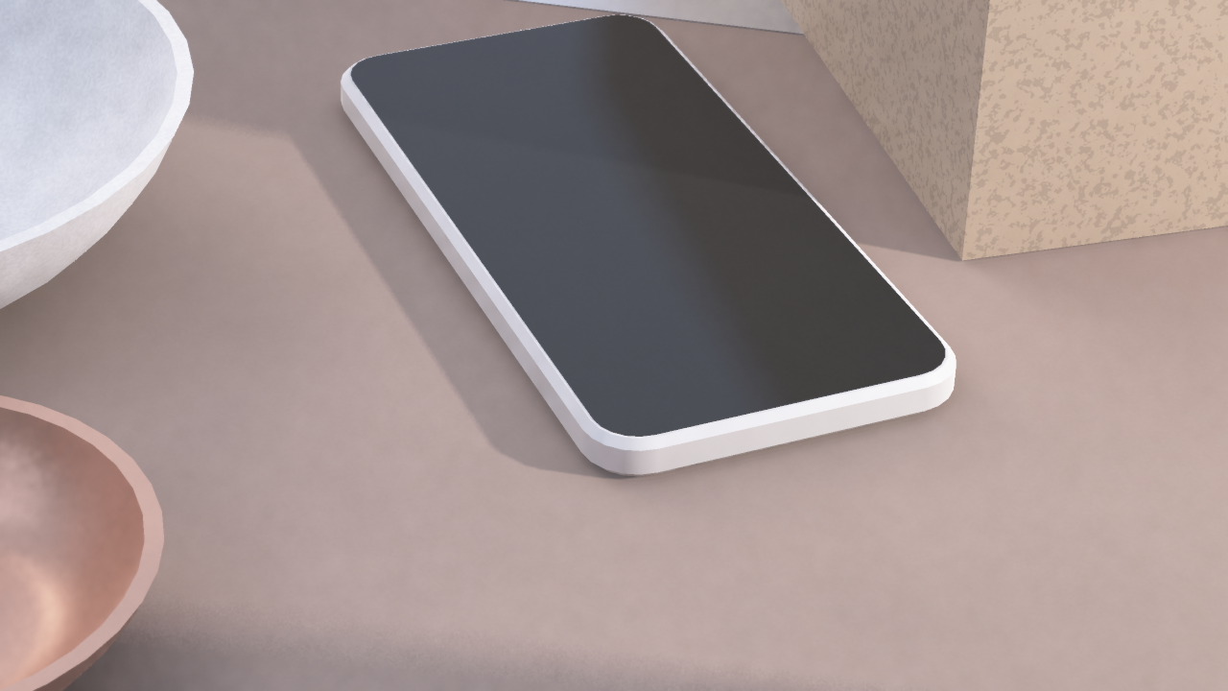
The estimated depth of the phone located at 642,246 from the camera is 55.8 cm.
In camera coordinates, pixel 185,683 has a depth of 46.4 cm.
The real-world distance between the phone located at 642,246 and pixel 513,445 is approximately 5.8 cm.
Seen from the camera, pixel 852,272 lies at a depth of 55.3 cm.
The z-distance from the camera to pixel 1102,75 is 55.7 cm.
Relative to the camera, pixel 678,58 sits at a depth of 62.0 cm.
